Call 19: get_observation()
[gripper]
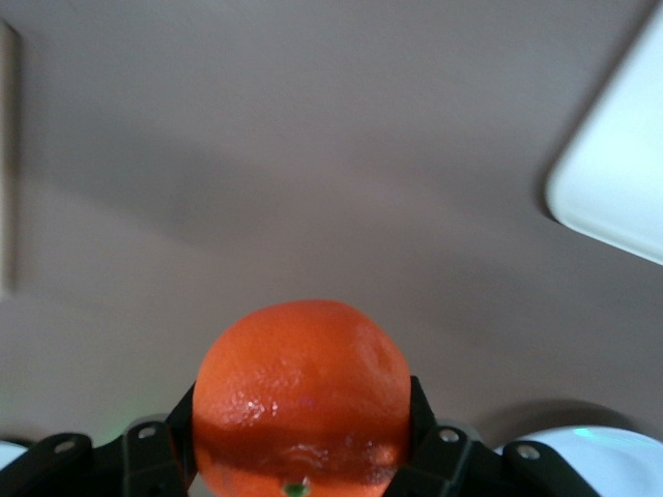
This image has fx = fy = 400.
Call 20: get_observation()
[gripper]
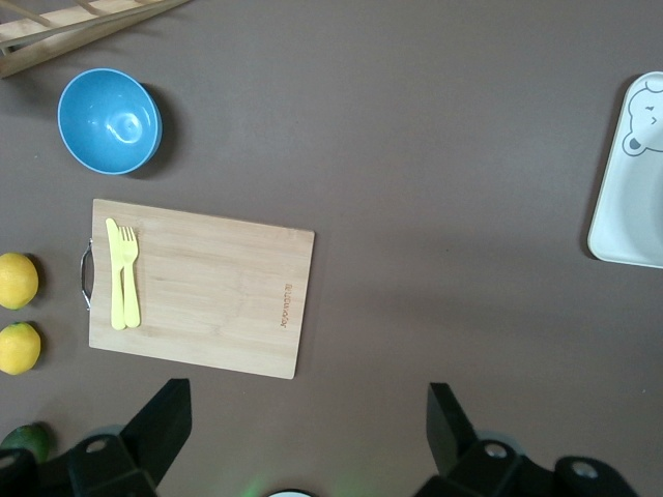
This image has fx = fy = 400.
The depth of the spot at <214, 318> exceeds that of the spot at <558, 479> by 52.1 centimeters.
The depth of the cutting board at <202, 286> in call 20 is 60.8 centimeters.
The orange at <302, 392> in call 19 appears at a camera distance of 10.9 centimeters.
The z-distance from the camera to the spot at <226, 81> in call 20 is 56.2 centimeters.
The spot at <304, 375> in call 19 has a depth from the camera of 11.1 centimeters.
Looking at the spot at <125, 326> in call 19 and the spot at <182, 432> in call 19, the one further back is the spot at <125, 326> in call 19.
